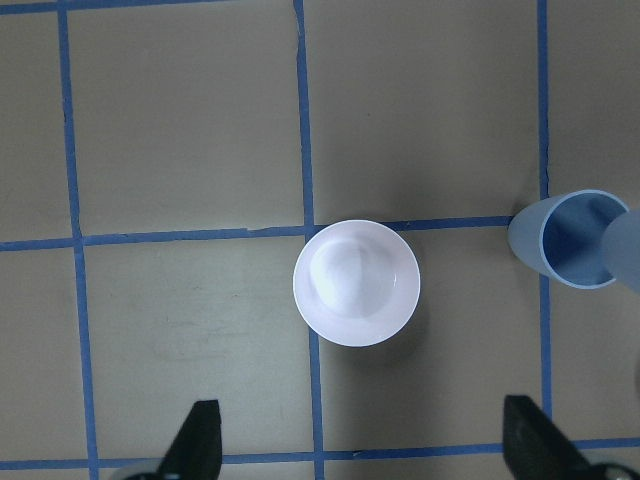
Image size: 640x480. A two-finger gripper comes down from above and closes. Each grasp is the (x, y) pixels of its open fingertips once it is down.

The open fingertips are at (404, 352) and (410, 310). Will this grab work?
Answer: No

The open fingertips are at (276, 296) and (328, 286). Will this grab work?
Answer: Yes

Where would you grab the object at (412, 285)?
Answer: [[369, 307], [414, 324]]

